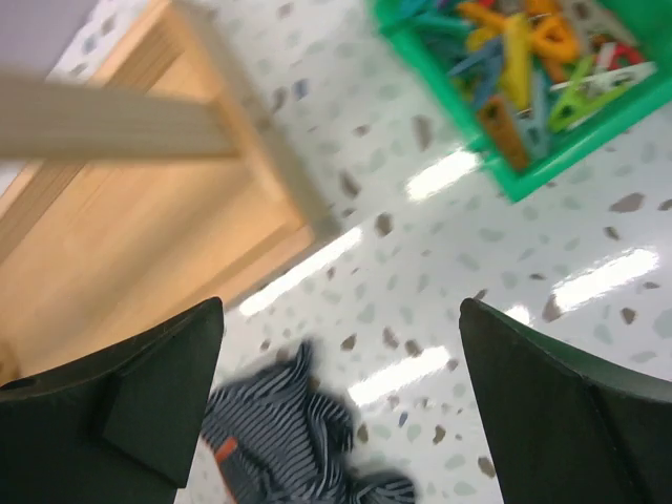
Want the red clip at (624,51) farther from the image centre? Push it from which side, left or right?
Left.

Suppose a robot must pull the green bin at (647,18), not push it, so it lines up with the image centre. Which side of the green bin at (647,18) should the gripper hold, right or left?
Left.

